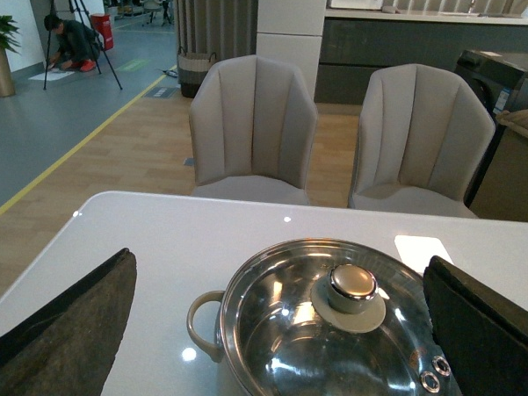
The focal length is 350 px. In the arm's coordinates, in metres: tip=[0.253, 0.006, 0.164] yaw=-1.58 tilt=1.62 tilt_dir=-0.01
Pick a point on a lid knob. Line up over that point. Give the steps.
Lid knob: at (352, 287)
Where the gripper would land: below the image
Gap right in the image ≈ 0.090 m
Gap up in the image ≈ 0.153 m
Image right, in the arm's axes = (cos(yaw), sin(yaw)) = (cos(-1.58), sin(-1.58)) = (-0.009, -1.000)
Image up, in the arm's axes = (-sin(yaw), cos(yaw)) = (1.000, -0.009)
Move = gap right × image right + gap up × image up = 0.090 × (-0.009, -1.000) + 0.153 × (1.000, -0.009) = (0.152, -0.091) m
New position = tip + move = (0.253, 0.006) + (0.152, -0.091) = (0.405, -0.085) m
Distance to move = √(0.152² + (-0.091)²) = 0.177 m
Lined up to begin with (within 0.02 m)? 0.177 ≥ 0.02, so no
